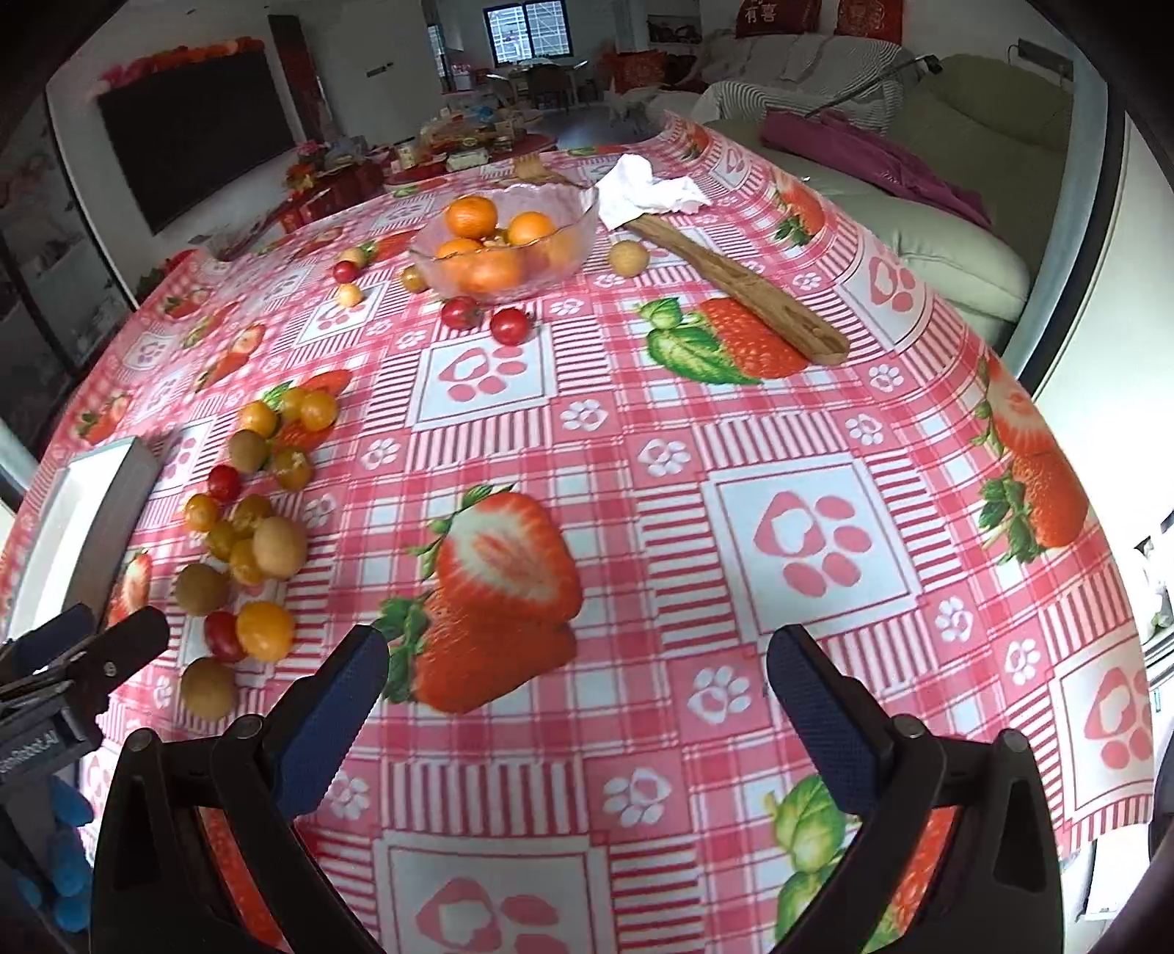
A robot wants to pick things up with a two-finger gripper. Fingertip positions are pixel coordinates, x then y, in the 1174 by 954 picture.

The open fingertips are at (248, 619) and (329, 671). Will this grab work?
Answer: No

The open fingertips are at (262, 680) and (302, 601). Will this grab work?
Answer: Yes

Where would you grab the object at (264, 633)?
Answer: [[266, 679], [284, 597]]

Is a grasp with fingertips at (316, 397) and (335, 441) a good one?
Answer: No

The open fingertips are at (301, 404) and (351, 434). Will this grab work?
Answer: No

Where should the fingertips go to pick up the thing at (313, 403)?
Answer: [[289, 441], [357, 394]]

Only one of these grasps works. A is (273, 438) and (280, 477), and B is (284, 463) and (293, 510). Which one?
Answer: B

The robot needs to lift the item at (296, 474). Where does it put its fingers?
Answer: [[271, 508], [330, 446]]

